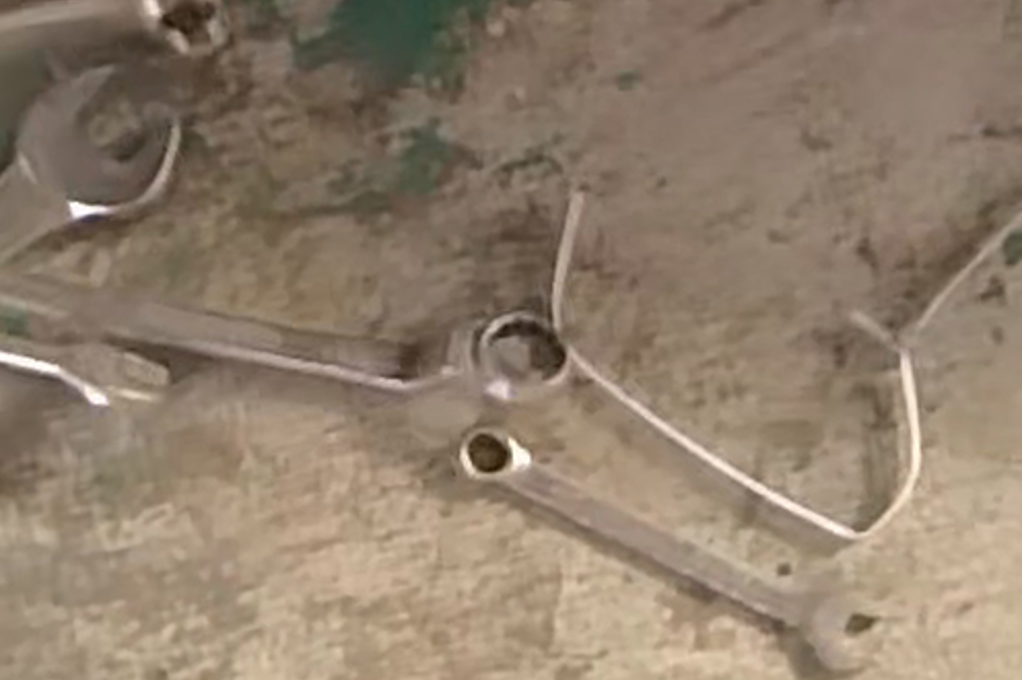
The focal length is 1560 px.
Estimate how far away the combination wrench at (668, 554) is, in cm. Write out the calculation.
Edges: (465, 436), (866, 651)
Real span across the line of sight ~ 14.9 cm
Span in the image = sqrt((866 - 465)**2 + (651 - 436)**2) = 455 px
Depth = focal length * real span / span in the image = 1560 * 14.9 / 455 = 51.1 cm
